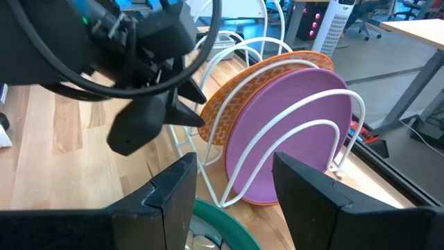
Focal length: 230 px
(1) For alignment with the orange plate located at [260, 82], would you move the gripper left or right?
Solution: right
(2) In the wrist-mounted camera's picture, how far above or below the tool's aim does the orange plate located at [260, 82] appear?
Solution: up by 0.8 cm
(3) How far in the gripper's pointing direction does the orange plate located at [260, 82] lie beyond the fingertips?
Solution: approx. 16.1 cm
